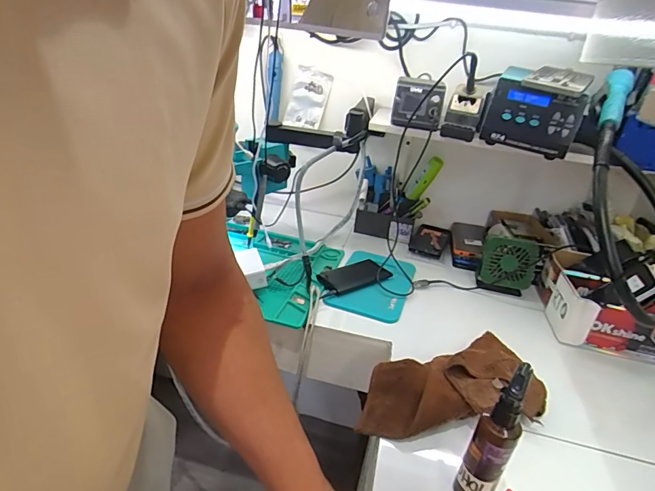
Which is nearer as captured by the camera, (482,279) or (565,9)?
(565,9)

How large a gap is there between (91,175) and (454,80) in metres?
0.692

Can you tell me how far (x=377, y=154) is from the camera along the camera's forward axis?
3.170 ft

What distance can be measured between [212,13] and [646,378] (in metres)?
0.743

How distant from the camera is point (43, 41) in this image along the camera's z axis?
0.460 feet

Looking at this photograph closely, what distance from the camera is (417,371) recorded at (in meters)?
0.539

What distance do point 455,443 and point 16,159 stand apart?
1.645ft

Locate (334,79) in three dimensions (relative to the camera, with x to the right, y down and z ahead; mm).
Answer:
(17, -369, 921)

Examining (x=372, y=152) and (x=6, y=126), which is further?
(x=372, y=152)

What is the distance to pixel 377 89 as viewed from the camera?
0.882 m

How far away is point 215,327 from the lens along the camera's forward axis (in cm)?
34.1

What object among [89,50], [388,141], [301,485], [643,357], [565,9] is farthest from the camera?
[388,141]

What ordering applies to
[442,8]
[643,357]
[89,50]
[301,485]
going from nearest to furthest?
1. [89,50]
2. [301,485]
3. [643,357]
4. [442,8]

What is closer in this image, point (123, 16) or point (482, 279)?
point (123, 16)

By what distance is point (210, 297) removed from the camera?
1.118 feet

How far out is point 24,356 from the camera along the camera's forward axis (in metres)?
0.166

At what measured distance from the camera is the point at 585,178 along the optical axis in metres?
0.763

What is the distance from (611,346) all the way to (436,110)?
0.479 m

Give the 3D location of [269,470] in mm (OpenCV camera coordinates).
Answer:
(-49, 191, 353)

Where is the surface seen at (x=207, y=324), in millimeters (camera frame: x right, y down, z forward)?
(-98, 64, 338)

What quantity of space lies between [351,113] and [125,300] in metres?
0.644

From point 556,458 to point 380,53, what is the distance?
30.35 inches

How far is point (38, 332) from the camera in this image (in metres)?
0.168
